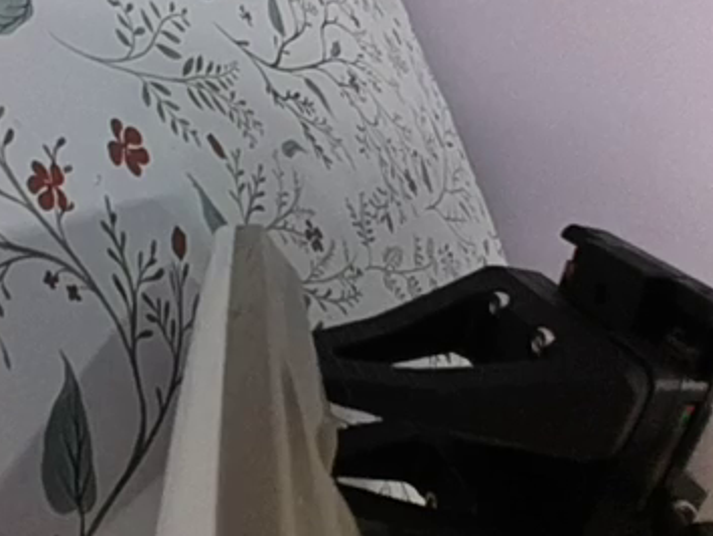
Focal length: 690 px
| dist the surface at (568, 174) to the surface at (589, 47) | 13.8 cm |
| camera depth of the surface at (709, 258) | 68.9 cm |
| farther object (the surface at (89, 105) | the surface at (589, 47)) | the surface at (589, 47) |
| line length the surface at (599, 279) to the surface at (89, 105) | 13.8 cm |
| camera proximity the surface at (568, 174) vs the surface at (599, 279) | the surface at (599, 279) |
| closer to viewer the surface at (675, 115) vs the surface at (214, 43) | the surface at (214, 43) |
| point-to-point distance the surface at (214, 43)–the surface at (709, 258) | 63.1 cm |
